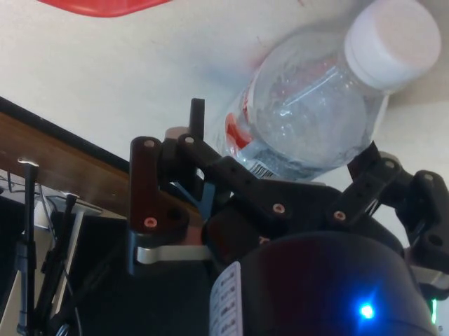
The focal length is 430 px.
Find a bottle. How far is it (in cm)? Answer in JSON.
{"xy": [307, 113], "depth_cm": 19.3}
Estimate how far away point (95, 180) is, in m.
0.86
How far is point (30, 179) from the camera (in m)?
0.89
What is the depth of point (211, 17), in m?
0.22
